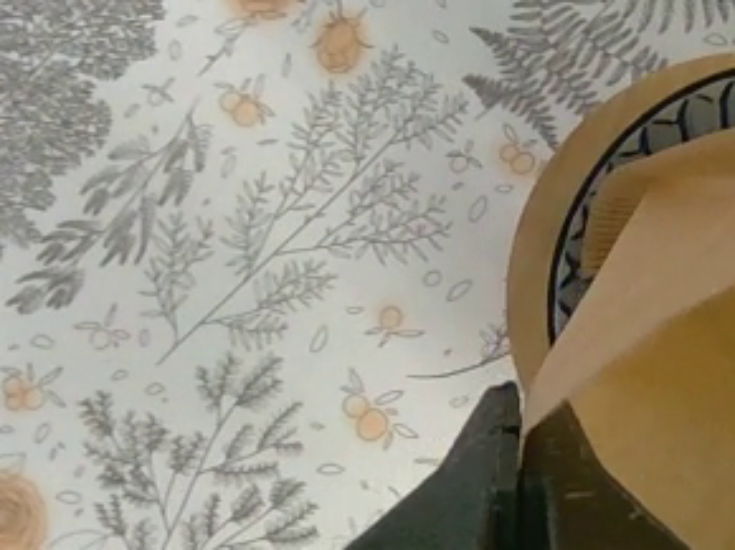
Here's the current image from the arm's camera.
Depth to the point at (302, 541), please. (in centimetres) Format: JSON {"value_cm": 39.9}
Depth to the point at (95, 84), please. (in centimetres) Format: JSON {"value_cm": 41.3}
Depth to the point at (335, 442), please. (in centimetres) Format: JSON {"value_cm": 39.5}
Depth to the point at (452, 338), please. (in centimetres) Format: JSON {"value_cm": 38.4}
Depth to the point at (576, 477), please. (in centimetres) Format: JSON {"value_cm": 10.2}
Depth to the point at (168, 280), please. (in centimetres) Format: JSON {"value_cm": 40.8}
